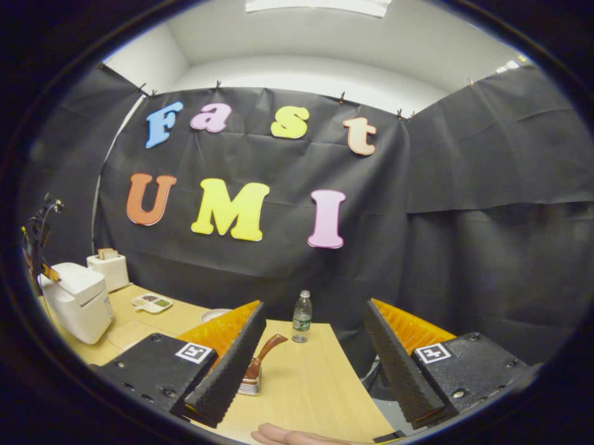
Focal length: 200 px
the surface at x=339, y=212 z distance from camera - 91.0 cm
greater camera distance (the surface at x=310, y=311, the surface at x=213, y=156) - The surface at x=213, y=156
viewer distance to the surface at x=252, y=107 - 92.0 cm
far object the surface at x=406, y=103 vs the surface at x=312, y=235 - The surface at x=406, y=103
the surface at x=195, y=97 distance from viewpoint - 86.6 cm
